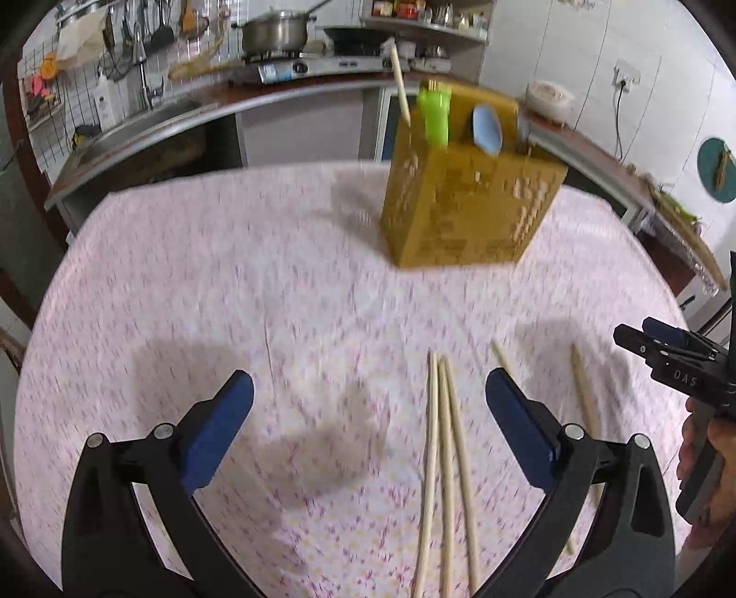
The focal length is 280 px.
Query: Please report the distance between the lens and the surface at <311, 154>. In cm, please. A rough figure will do. Tell me briefly.
Result: Looking through the camera, the surface at <311, 154> is about 102 centimetres away.
Query: Please report the distance between the lens and the surface at <285, 109>. In cm, please. A rough figure will do. Tell me briefly.
Result: Looking through the camera, the surface at <285, 109> is about 78 centimetres away.
Query: Please report the distance between the lens and the green handle at <435, 115>. In cm, please. A rough figure will do. Tell me briefly.
Result: Looking through the camera, the green handle at <435, 115> is about 15 centimetres away.
